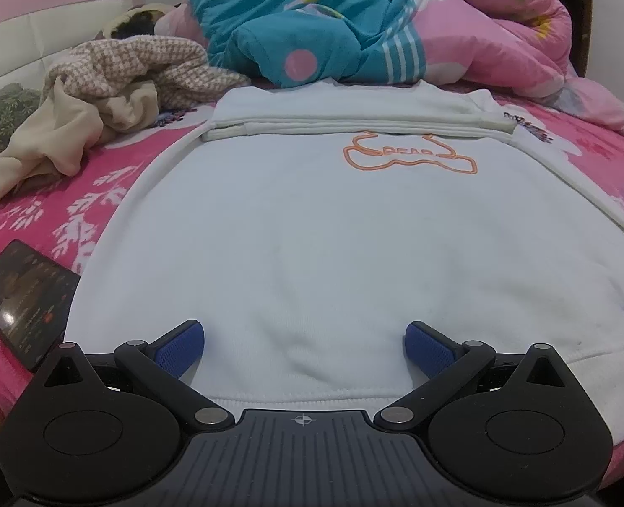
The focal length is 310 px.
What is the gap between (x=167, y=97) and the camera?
1.486 ft

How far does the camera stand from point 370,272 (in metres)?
0.17

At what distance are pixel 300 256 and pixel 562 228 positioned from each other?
0.700 ft

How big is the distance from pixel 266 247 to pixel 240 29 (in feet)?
1.54

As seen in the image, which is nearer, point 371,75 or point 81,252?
point 81,252

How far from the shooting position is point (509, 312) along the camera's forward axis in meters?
0.14

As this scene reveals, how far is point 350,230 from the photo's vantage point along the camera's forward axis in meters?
0.20

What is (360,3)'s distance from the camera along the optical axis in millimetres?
526

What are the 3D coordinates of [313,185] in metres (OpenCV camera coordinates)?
(0.001, -0.053, 0.241)

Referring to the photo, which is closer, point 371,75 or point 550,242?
point 550,242

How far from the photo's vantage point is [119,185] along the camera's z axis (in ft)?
0.83

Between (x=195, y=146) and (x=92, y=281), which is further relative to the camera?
(x=195, y=146)

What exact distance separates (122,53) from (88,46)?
5.8cm

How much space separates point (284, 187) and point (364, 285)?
11.5 centimetres

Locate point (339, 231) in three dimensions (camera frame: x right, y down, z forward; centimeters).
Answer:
(1.7, -1.4, 19.7)

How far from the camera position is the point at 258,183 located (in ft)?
0.81

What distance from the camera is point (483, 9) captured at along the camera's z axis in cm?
56.4
